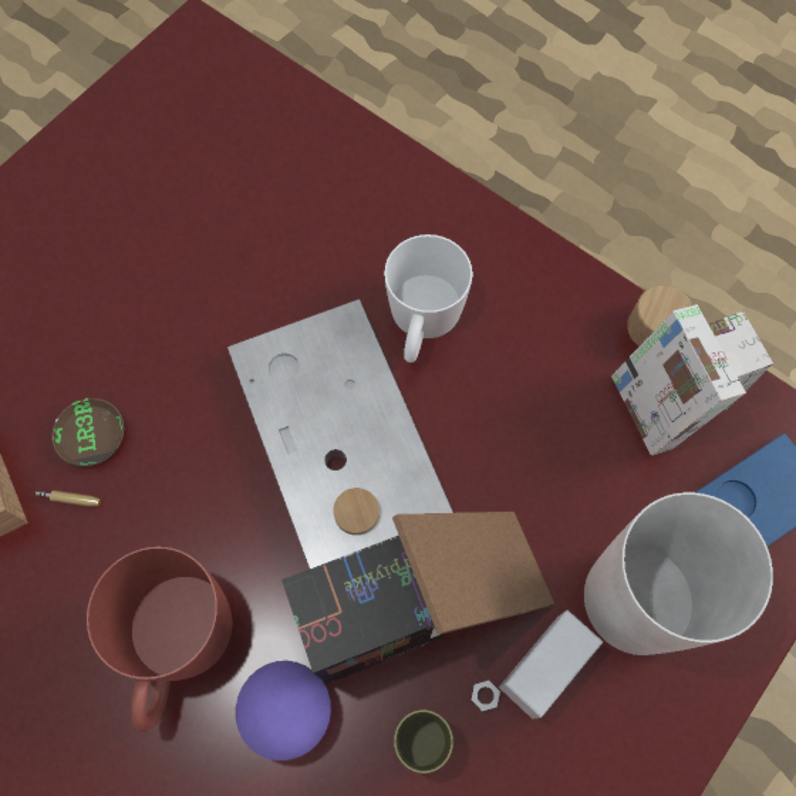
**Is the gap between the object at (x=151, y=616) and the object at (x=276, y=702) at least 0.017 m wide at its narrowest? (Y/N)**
Y

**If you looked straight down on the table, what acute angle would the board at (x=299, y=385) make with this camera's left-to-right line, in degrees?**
68

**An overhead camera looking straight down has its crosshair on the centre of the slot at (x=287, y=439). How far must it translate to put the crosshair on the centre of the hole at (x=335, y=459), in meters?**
0.042

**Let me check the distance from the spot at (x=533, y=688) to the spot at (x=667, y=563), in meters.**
0.155

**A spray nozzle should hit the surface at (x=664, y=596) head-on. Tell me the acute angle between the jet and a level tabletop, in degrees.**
90

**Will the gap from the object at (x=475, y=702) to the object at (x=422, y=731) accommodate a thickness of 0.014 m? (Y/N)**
Y

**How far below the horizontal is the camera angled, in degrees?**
69

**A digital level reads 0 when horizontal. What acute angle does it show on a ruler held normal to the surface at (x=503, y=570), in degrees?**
35

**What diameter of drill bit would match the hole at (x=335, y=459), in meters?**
0.018

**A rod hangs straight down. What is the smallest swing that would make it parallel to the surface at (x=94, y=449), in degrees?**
90

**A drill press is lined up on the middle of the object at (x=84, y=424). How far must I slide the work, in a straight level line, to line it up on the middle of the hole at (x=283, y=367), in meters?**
0.167

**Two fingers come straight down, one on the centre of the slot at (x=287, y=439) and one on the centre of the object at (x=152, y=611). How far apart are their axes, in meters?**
0.163

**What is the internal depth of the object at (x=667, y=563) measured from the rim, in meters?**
0.142

